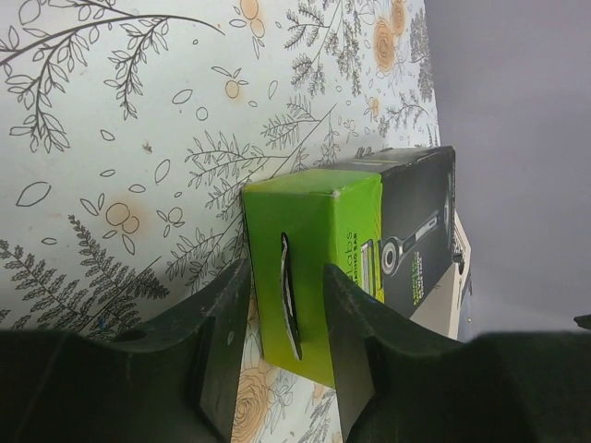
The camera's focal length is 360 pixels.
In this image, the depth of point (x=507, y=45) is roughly 0.381 meters.
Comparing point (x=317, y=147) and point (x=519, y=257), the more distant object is point (x=519, y=257).
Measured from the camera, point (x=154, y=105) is 0.137 meters away.
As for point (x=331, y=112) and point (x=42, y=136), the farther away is point (x=331, y=112).
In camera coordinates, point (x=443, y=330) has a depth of 0.307 meters.
